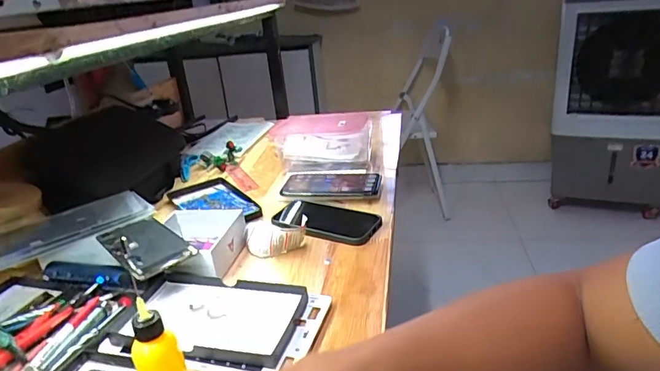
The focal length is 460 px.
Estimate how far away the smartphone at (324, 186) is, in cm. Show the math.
Edges: (283, 185), (381, 185)
Actual span across the line of sight ≈ 16.0 cm
Span in pixels = 381 − 283 = 98 px
Depth = focal length × actual span ÷ span in pixels = 460 × 16.0 ÷ 98 = 75.1 cm
